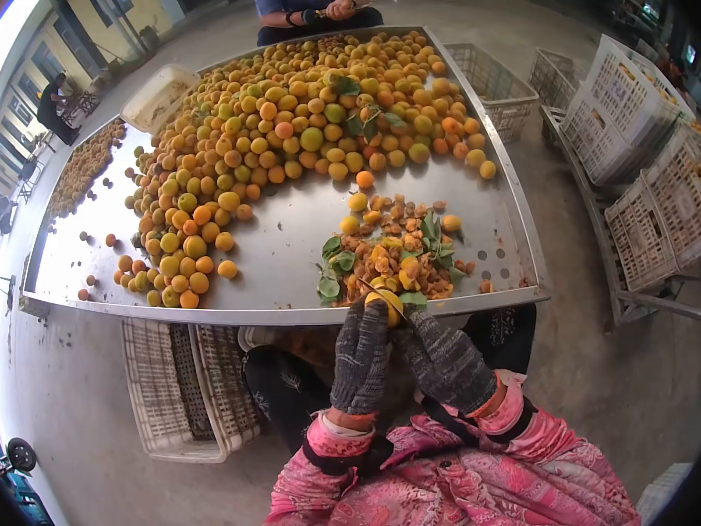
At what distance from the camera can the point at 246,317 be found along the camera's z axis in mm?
419

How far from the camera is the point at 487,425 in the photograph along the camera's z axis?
231mm

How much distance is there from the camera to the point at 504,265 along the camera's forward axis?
44.7 centimetres

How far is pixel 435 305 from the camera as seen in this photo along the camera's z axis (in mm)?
399

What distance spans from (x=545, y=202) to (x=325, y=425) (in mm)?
1083

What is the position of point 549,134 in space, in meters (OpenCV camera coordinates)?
(0.870, -0.542, 0.827)

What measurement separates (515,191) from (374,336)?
0.400m

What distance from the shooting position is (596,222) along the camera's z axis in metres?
0.651

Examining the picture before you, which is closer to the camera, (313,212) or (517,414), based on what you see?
(517,414)

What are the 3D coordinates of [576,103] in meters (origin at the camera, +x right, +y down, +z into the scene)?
(0.885, -0.595, 0.615)

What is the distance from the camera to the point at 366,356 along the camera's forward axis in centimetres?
24.7

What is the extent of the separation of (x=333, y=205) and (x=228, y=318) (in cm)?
29.6

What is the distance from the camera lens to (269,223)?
540 millimetres

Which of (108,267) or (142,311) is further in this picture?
(108,267)

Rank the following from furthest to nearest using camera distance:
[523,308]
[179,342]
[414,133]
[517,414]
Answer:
[179,342], [414,133], [523,308], [517,414]

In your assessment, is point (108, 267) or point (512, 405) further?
point (108, 267)

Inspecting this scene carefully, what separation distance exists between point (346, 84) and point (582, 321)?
3.423 ft

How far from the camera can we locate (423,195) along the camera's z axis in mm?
535

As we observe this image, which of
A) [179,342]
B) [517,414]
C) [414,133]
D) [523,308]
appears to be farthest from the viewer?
[179,342]

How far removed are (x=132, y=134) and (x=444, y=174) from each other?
1.313 meters

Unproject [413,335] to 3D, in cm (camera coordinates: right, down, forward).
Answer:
(6.4, 7.4, 26.3)

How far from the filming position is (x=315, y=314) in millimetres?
401

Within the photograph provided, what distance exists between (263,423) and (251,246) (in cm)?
63.7
